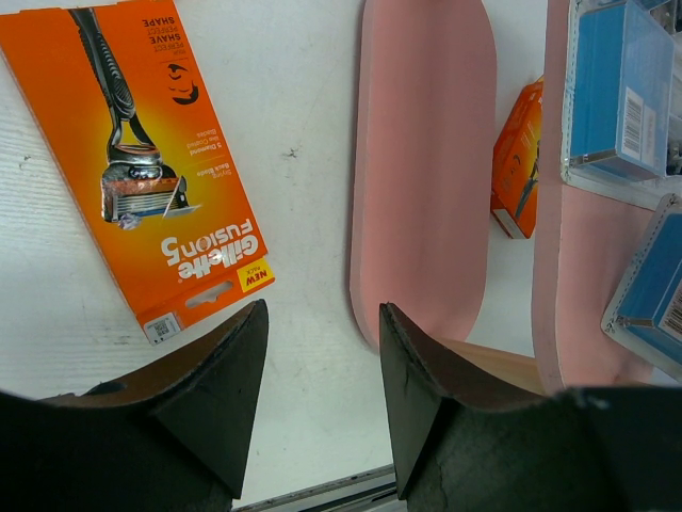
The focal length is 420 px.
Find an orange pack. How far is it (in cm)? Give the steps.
Location: (517, 146)
Endpoints: (512, 236), (520, 94)
Size in the image = sqrt((520 - 512)**2 + (236 - 94)**2) = 142 px
Real size ~ 18.0 cm
Distance from the camera = focal length * real size / size in the image = 420 * 18.0 / 142 = 53.2 cm
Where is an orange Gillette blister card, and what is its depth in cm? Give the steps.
Location: (108, 75)
Endpoints: (68, 184), (214, 114)
Size in the image = sqrt((214 - 68)**2 + (184 - 114)**2) = 162 px
Real size ~ 9.9 cm
Distance from the camera = focal length * real size / size in the image = 420 * 9.9 / 162 = 25.7 cm
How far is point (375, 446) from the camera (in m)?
0.417
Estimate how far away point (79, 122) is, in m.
0.236
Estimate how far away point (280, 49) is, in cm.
33.3
